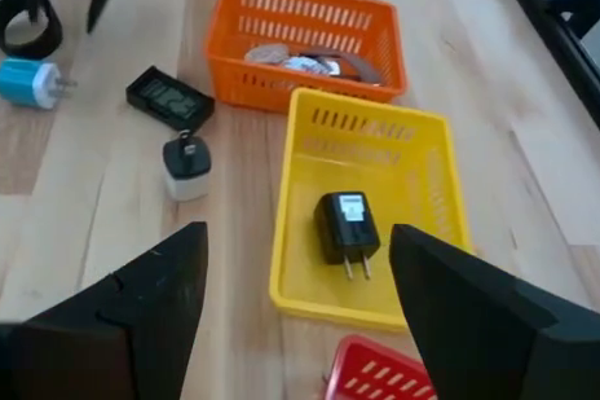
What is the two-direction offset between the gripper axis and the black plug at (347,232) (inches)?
Shift 1.7 in right and 2.9 in down.
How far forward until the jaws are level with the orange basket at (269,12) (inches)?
It's 12.2 in.
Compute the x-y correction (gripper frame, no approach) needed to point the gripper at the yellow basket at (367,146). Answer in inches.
Shift 2.8 in right and 1.7 in down.
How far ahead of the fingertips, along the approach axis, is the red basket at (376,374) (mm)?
Close to 66 mm.
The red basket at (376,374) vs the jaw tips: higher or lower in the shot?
The red basket at (376,374) is lower in the shot.
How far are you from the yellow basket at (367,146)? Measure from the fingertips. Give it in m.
About 0.229 m straight-line.
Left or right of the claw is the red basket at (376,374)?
From what I can see, right.
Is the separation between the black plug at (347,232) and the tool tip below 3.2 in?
no
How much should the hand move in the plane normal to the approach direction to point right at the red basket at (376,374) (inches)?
Move the gripper 1.9 in right and 4.6 in down.
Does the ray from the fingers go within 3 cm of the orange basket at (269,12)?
no
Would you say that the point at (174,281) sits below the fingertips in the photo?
Yes.
